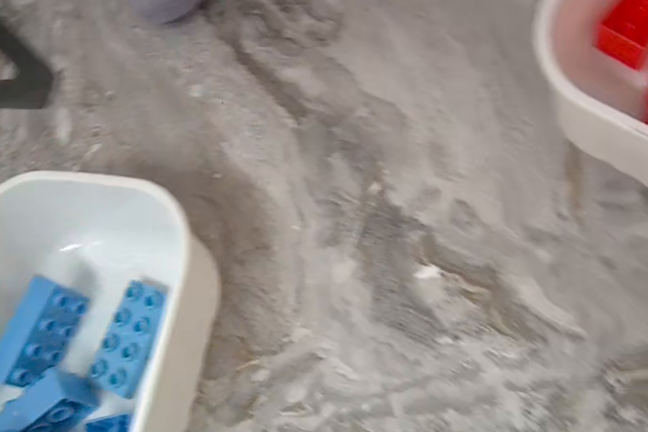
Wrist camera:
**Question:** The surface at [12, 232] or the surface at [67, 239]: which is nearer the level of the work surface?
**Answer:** surface at [67, 239]

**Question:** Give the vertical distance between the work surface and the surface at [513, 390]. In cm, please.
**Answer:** 0.0

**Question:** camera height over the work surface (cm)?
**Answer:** 33.0

